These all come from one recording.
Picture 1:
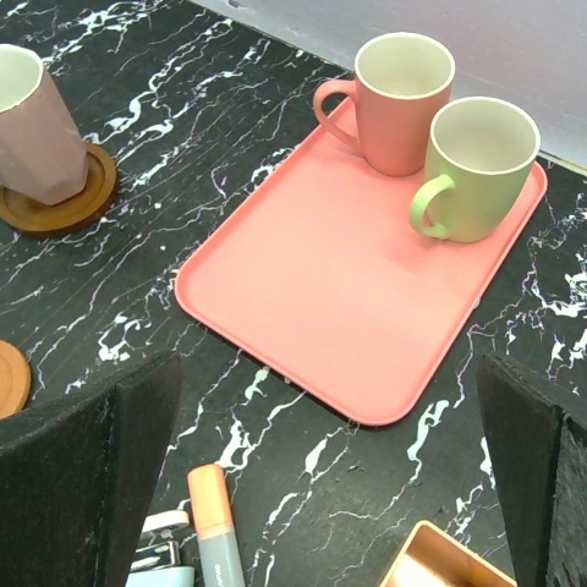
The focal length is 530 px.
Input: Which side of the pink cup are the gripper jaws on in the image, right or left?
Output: Right
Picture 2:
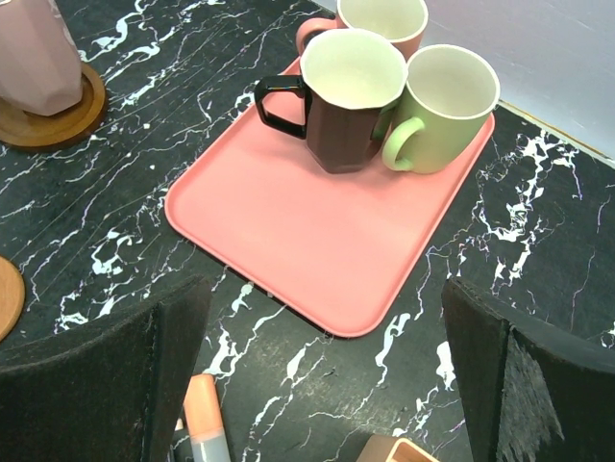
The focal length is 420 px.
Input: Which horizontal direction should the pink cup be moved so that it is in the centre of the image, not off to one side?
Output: Right
